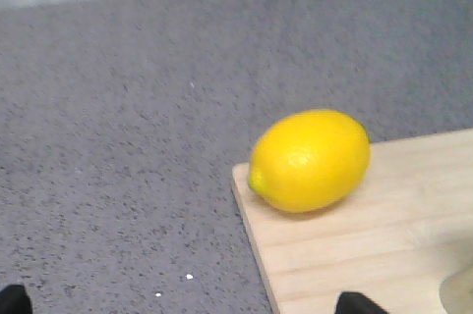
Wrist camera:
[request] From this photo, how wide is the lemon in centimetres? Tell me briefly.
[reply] 7.6 centimeters wide.
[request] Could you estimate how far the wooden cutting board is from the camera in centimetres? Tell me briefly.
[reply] The depth is 33.4 centimeters.
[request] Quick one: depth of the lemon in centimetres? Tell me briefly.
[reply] That's 29.7 centimeters.
